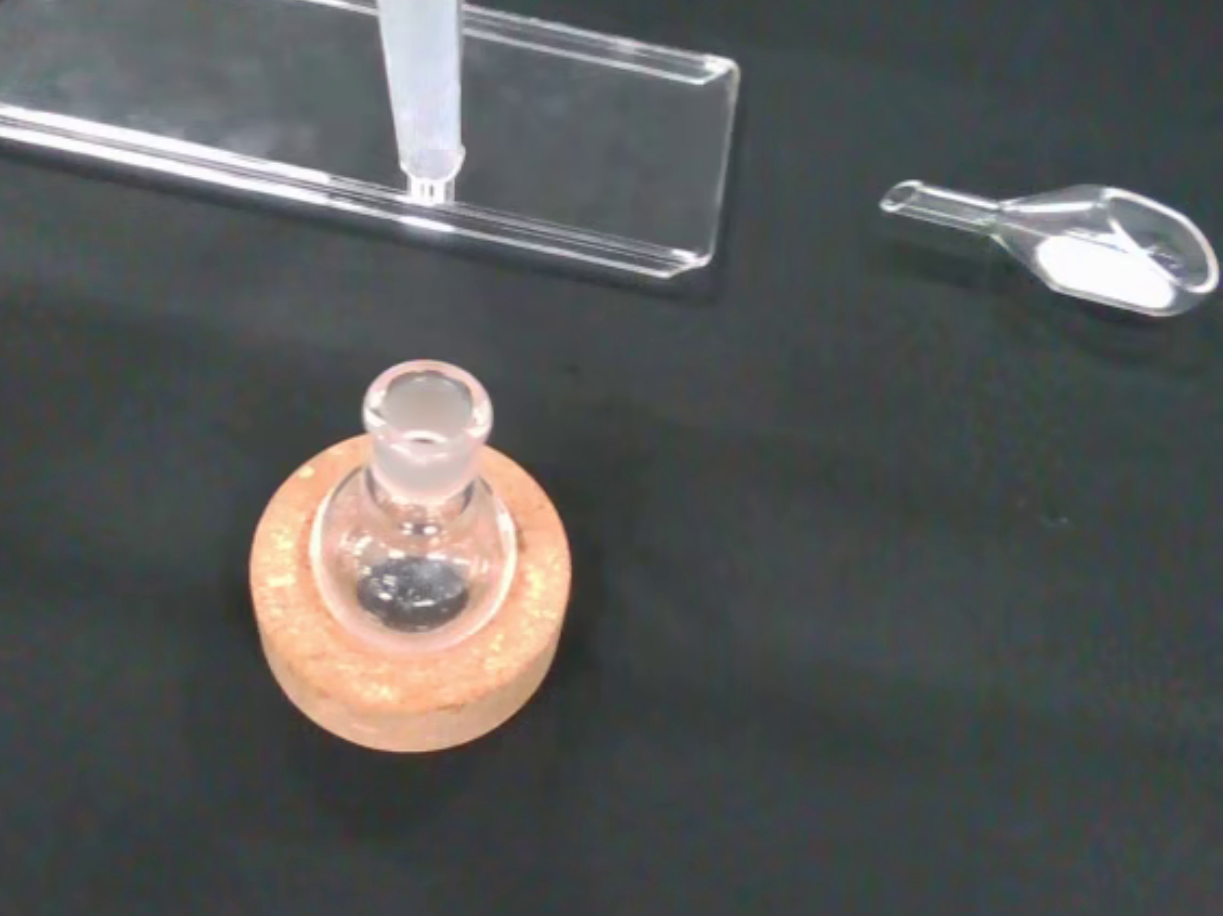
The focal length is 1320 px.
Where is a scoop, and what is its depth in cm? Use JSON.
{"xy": [1072, 245], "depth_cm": 42.1}
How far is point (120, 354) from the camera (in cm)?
37.3
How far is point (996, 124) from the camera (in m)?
0.465
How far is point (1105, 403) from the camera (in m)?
0.404
